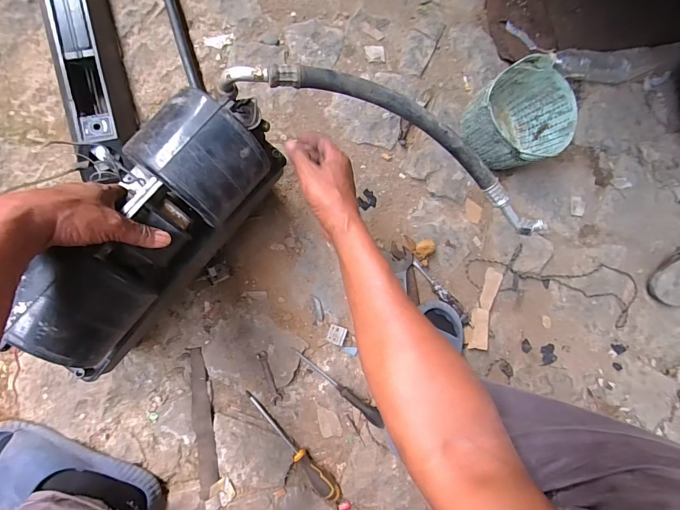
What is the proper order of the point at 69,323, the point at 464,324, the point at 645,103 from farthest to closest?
1. the point at 645,103
2. the point at 464,324
3. the point at 69,323

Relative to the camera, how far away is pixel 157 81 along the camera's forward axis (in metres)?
0.660

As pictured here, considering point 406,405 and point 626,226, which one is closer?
point 406,405

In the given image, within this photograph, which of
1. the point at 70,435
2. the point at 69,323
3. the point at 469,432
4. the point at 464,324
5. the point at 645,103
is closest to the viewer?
the point at 469,432

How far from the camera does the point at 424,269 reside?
735 mm

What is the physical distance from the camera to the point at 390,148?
2.382 feet

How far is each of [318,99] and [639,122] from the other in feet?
2.312

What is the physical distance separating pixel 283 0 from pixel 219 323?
63.4 centimetres

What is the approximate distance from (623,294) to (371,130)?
656mm

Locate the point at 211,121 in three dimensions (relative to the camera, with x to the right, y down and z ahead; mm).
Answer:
(-138, -142, 382)

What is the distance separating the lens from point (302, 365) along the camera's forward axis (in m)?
0.669

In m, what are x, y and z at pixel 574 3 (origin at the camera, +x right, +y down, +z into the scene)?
(0.484, -0.519, 0.761)

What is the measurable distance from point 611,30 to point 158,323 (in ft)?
3.606

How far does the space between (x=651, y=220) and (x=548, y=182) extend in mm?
249

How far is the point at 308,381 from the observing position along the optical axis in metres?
0.672

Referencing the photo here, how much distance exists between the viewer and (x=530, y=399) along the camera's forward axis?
0.403 m

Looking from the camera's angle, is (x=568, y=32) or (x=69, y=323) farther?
(x=568, y=32)

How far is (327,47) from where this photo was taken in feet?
2.333

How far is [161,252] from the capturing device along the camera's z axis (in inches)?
15.91

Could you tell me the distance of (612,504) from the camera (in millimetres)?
244

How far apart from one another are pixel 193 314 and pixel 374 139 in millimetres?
483

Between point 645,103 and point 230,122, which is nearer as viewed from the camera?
point 230,122

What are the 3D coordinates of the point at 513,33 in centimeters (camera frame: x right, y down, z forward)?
(36.9, -47.0, 77.8)
